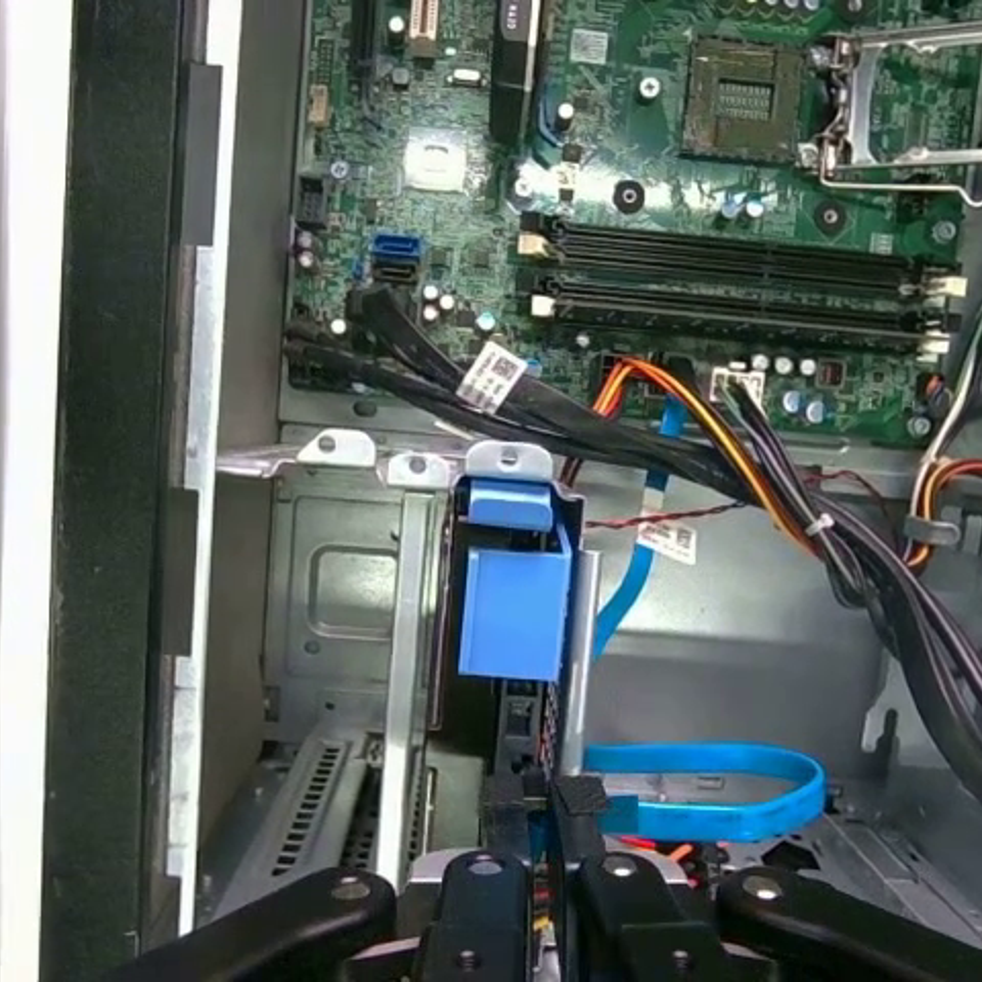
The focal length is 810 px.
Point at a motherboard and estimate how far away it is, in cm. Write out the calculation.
Pixel: (579, 183)
Edge pixels: (300, 166), (960, 225)
Size in pixels = sqrt((960 - 300)^2 + (225 - 166)^2) = 663 px
Physical size ≈ 24.4 cm
Distance from the camera = focal length * physical size / size in pixels = 810 * 24.4 / 663 = 29.8 cm
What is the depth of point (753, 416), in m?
0.263
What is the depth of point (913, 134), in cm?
29.6
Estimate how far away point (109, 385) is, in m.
0.143
